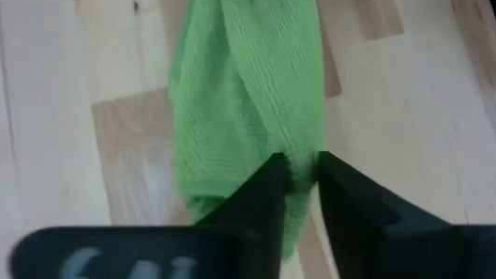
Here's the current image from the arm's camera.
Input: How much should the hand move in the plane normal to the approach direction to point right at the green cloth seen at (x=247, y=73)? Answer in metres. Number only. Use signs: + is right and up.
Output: -0.020, 0.029
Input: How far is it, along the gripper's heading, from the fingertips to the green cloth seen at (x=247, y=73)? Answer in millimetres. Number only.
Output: 21
